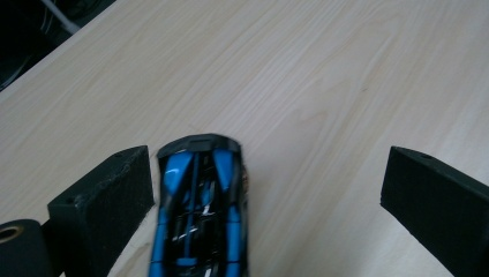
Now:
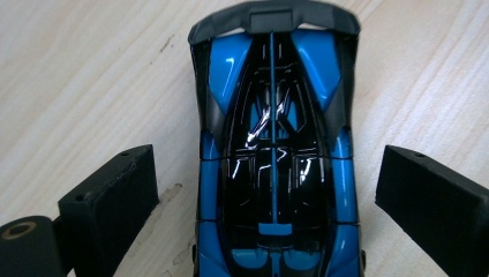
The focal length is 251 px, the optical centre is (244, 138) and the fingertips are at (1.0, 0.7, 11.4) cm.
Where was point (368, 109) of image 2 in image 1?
[266, 192]
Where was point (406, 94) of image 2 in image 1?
[290, 181]
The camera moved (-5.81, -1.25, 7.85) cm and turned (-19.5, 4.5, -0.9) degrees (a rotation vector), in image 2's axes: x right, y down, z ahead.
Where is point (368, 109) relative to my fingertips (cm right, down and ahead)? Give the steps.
Same point in image 1: (266, 192)
Lens distortion: small
Without the rotation = (266, 192) rotated by (19.5, -4.5, 0.9) degrees = (246, 106)
Parallax in x = 246 − 368 = -122 px
Pixels from centre = 246 − 244 = 2 px
Depth = (focal length × move right − pixels from centre × move ahead) / parallax = (251 × (-5.81) − 2 × 7.85) / (-122) = (-1458.31 − 15.7) / (-122) = -1474.01 / (-122) = 12.1 cm
Right of the camera = (x − centre x) × depth / focal length = (368 − 244) × 12.1 / 251 = 6.0 cm
Down from the camera = (y − centre y) × depth / focal length = (109 − 138) × 12.1 / 251 = -1.4 cm
Offset = (right, down, depth) − fingertips = (6.0, -1.4, 12.1) − (1.0, 0.7, 11.4) = (5.0, -2.1, 0.7) cm
Would the fingertips close on that exact spot? no
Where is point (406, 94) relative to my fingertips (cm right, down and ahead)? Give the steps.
Same point in image 1: (290, 181)
Lens distortion: small
Without the rotation = (290, 181) rotated by (19.5, -4.5, 0.9) degrees = (270, 95)
Parallax in x = 270 − 406 = -136 px
Pixels from centre = 270 − 244 = 26 px
Depth = (focal length × move right − pixels from centre × move ahead) / parallax = (251 × (-5.81) − 26 × 7.85) / (-136) = (-1458.31 − 204.1) / (-136) = -1662.41 / (-136) = 12.2 cm
Right of the camera = (x − centre x) × depth / focal length = (406 − 244) × 12.2 / 251 = 7.9 cm
Down from the camera = (y − centre y) × depth / focal length = (94 − 138) × 12.2 / 251 = -2.1 cm
Offset = (right, down, depth) − fingertips = (7.9, -2.1, 12.2) − (1.0, 0.7, 11.4) = (6.9, -2.8, 0.8) cm
Would the fingertips close on that exact spot? no
